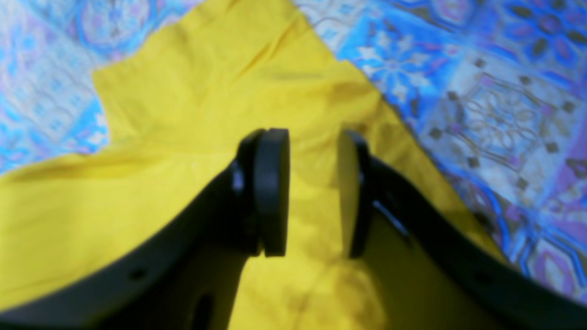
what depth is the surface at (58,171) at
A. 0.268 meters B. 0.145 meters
A
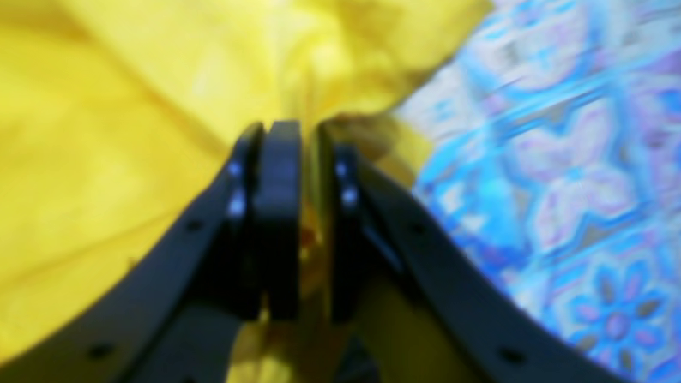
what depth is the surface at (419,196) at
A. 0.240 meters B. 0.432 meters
A
